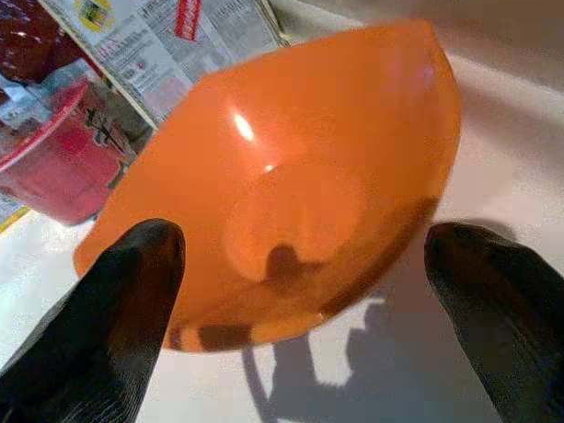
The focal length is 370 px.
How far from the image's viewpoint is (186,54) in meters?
0.29

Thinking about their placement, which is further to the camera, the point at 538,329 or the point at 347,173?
the point at 347,173

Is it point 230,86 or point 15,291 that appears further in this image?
point 15,291

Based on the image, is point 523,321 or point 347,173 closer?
point 523,321

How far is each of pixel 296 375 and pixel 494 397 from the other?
0.09 m

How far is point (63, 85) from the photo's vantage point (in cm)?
33.4

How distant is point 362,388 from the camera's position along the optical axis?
14.2 centimetres

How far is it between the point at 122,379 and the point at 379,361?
0.348 ft

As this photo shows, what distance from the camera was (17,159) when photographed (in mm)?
268

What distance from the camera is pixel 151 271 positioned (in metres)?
0.08

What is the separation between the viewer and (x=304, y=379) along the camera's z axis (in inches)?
6.07

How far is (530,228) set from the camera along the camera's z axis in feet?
0.48

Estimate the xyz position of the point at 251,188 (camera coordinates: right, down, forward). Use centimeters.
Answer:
(-2.0, -1.5, 24.3)

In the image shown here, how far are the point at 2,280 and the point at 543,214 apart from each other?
0.40m

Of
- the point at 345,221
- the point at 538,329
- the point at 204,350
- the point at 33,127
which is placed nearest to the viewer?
the point at 538,329

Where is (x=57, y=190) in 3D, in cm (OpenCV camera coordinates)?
(-18.0, -1.7, 29.5)

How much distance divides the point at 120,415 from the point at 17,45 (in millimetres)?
360

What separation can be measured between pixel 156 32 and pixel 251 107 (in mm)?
103

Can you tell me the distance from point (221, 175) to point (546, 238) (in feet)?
0.58

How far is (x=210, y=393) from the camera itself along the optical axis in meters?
0.17

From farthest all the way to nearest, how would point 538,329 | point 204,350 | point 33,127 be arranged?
1. point 33,127
2. point 204,350
3. point 538,329

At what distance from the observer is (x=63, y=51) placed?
323 millimetres

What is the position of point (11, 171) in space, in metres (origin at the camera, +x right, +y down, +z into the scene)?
(-0.199, -0.030, 0.270)
